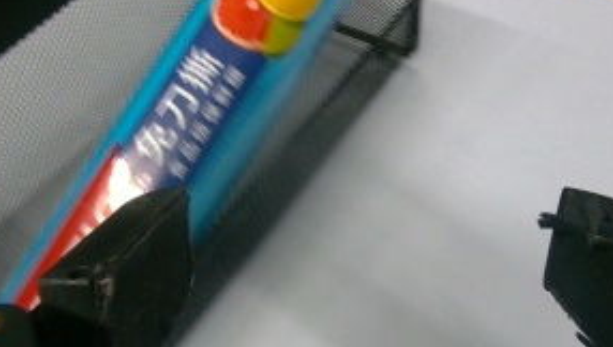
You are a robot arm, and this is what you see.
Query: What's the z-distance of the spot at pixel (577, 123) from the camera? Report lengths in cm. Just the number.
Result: 27.7
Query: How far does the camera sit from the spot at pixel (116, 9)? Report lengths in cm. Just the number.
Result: 34.1
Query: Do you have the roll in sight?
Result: yes
